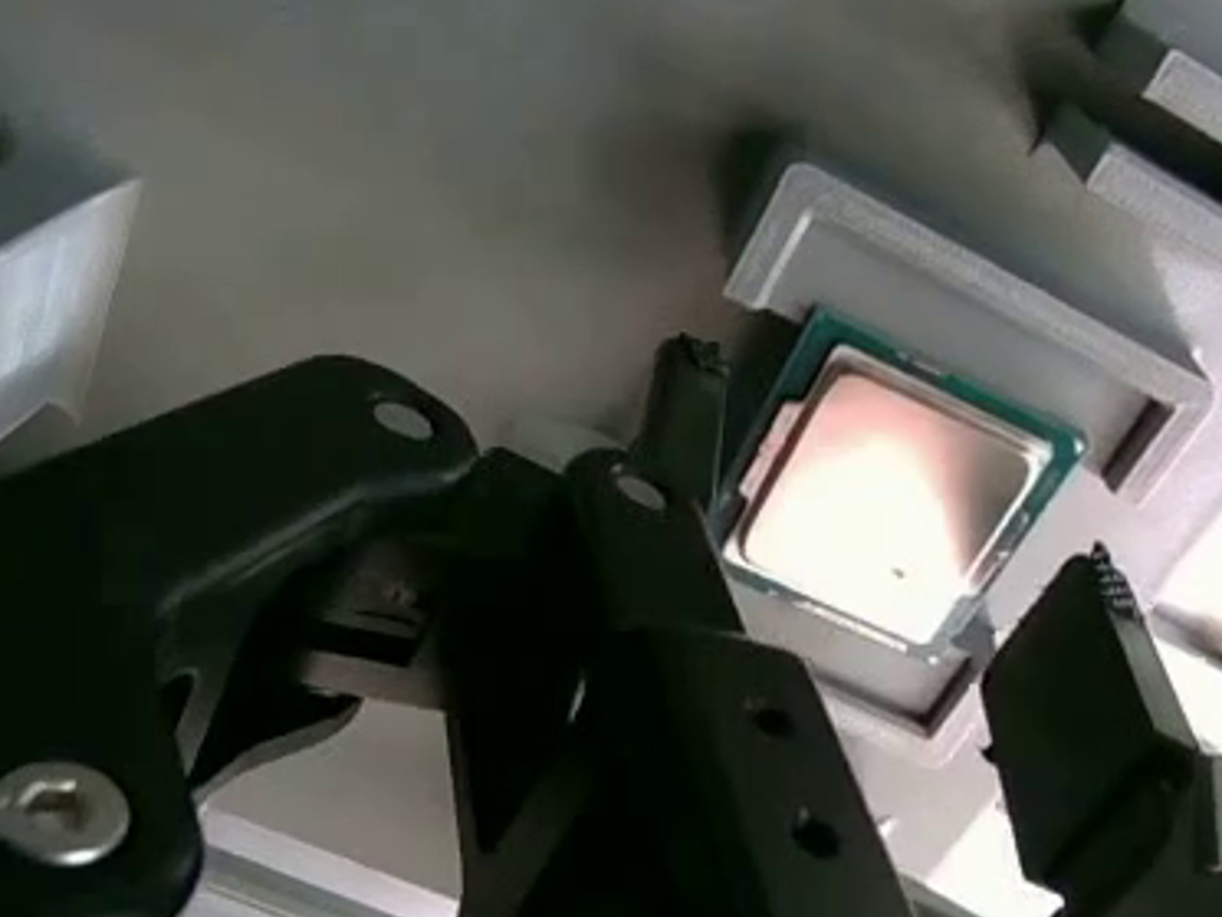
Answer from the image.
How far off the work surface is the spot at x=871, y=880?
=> Roughly 10.0 cm
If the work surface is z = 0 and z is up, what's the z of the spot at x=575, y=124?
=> Roughly 0.0 cm
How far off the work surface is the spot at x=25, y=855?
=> Roughly 11.1 cm
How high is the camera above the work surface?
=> Roughly 15.8 cm
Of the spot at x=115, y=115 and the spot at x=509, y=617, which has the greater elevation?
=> The spot at x=509, y=617
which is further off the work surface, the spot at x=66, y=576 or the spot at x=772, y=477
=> The spot at x=66, y=576
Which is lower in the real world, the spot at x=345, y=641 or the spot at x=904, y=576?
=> The spot at x=904, y=576
